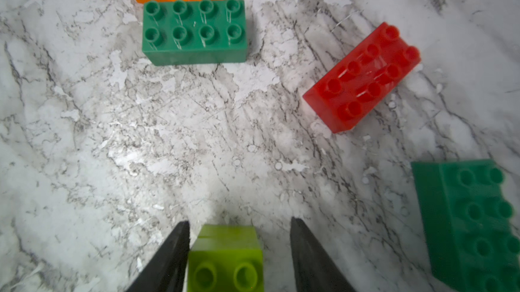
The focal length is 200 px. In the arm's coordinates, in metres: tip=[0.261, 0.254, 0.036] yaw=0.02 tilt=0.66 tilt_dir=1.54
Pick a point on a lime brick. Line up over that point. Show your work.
Lime brick: at (225, 256)
Where the gripper would land: (240, 235)
Gap right in the image ≈ -0.007 m
Gap up in the image ≈ -0.003 m
Image right, in the arm's axes = (cos(yaw), sin(yaw)) = (cos(0.02), sin(0.02)) = (1.000, 0.020)
Image up, in the arm's axes = (-sin(yaw), cos(yaw)) = (-0.020, 1.000)
Move = gap right × image right + gap up × image up = -0.007 × (1.000, 0.020) + (-0.003) × (-0.020, 1.000) = (-0.007, -0.003) m
New position = tip + move = (0.261, 0.254) + (-0.007, -0.003) = (0.254, 0.251) m
Length of the move = √((-0.007)² + (-0.003)²) = 0.008 m
Already lined up (within 0.02 m)? 0.008 < 0.02, so yes
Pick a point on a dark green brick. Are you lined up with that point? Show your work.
Dark green brick: at (193, 32)
Where the gripper would land: (240, 235)
Gap right in the image ≈ -0.030 m
Gap up in the image ≈ 0.106 m
Image right, in the arm's axes = (cos(yaw), sin(yaw)) = (cos(0.02), sin(0.02)) = (1.000, 0.020)
Image up, in the arm's axes = (-sin(yaw), cos(yaw)) = (-0.020, 1.000)
Move = gap right × image right + gap up × image up = -0.030 × (1.000, 0.020) + 0.106 × (-0.020, 1.000) = (-0.032, 0.105) m
New position = tip + move = (0.261, 0.254) + (-0.032, 0.105) = (0.229, 0.359) m
Length of the move = √((-0.032)² + 0.105²) = 0.110 m
Lined up (within 0.02 m)? 0.110 ≥ 0.02, so no
